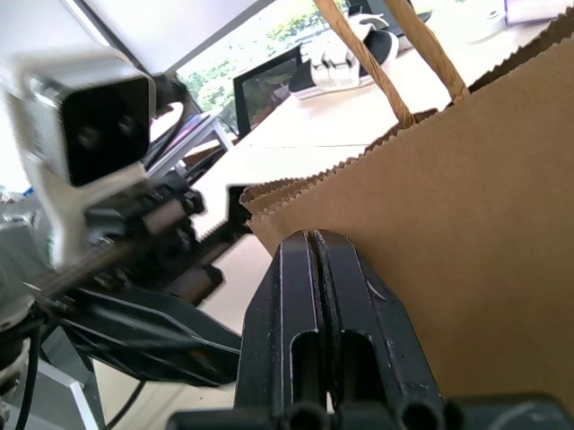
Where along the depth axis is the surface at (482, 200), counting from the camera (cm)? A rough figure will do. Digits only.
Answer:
8
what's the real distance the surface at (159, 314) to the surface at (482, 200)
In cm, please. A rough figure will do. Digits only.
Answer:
9
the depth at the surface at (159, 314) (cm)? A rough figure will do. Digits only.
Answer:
9
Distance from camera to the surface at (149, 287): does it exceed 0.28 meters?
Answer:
No
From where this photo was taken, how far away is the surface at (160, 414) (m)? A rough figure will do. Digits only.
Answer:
0.27
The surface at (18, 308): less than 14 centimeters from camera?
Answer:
No
